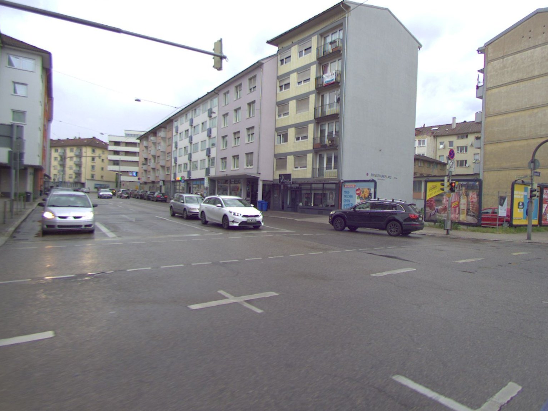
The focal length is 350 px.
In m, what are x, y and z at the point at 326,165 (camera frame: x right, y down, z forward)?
(4.98, -3.60, 32.82)

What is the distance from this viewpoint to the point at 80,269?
26.1 feet

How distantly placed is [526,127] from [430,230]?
67.5 feet

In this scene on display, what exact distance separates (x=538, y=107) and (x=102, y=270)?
127 feet

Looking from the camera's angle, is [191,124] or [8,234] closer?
[8,234]

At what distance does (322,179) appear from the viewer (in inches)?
1276

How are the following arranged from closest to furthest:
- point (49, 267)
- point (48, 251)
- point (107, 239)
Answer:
point (49, 267)
point (48, 251)
point (107, 239)

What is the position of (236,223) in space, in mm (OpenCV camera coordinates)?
(-1700, 757, 16151)

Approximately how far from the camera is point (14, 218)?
18.8 meters

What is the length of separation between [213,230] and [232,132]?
97.8 ft

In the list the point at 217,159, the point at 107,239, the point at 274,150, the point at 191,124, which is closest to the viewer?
the point at 107,239

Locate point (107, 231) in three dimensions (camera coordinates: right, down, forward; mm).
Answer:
(-6916, 1046, 15241)

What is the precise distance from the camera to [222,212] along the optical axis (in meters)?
16.8

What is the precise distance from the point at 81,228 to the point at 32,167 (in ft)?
114

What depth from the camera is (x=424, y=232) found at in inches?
798

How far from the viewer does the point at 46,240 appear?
12.4 m

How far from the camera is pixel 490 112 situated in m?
36.0

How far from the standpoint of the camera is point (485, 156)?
36329 millimetres

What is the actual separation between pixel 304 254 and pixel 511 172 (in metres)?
33.1

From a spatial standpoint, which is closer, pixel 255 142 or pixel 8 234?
pixel 8 234

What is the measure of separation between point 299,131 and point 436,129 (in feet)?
176

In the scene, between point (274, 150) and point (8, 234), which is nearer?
point (8, 234)

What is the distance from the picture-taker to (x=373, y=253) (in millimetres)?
10657
